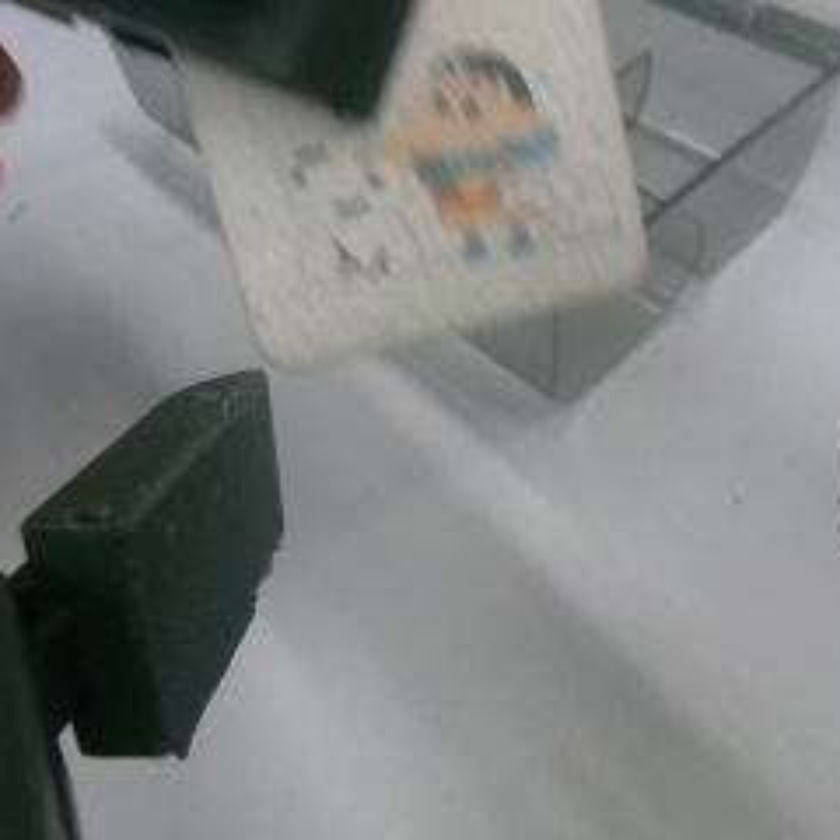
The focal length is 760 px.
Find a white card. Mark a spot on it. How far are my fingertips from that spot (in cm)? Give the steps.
Where the fingertips would meet: pixel (570, 463), depth ≈ 11.2 cm
White card: pixel (425, 222), depth ≈ 10.4 cm
Forward = object depth - fingertip depth = 10.4 - 11.2 = -0.8 cm
Right of the fingertips ≈ -2.0 cm
Down from the fingertips ≈ -3.3 cm
Total distance = √(forward² + right² + down²) = √((-0.8)² + (-2.0)² + (-3.3)²) = 3.9 cm
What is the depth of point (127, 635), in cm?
6.7
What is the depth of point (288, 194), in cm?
10.1
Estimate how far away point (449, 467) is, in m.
0.181
